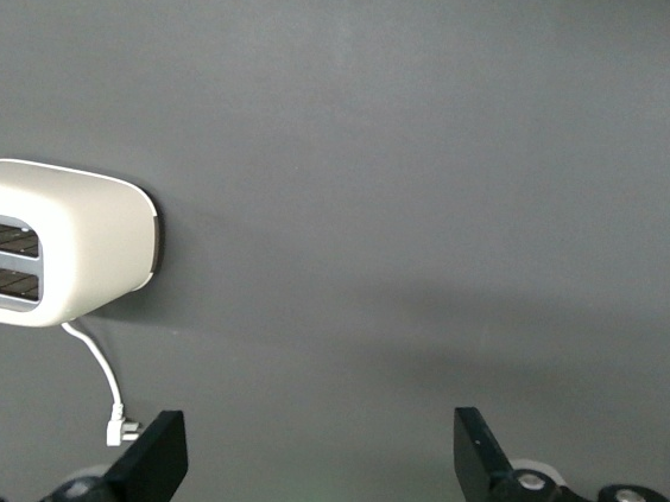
Which way should you move, and how far in each direction, so you point directly at the toaster @ (57, 243) (millimetres)? No need to be exact. Return JSON. Use signs: + is left and up.
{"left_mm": 248, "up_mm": 60}
